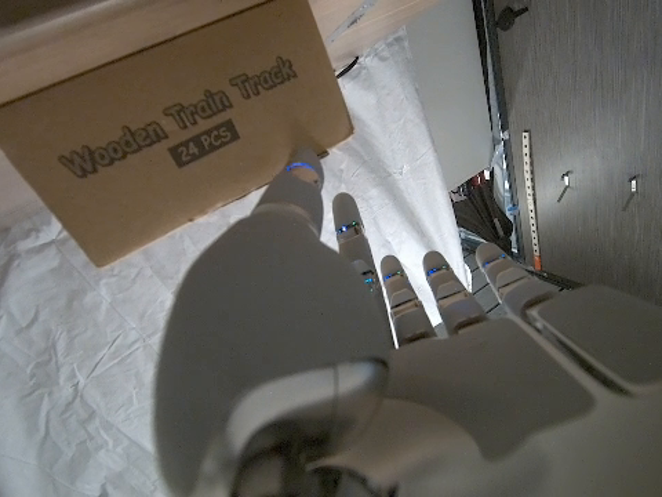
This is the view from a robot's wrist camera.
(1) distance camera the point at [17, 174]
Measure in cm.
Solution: 24.0
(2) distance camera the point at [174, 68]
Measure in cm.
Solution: 13.7
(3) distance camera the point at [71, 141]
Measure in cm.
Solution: 13.1
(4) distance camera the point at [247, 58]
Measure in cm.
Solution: 14.6
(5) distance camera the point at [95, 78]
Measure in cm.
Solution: 12.9
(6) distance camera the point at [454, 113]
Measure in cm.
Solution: 165.5
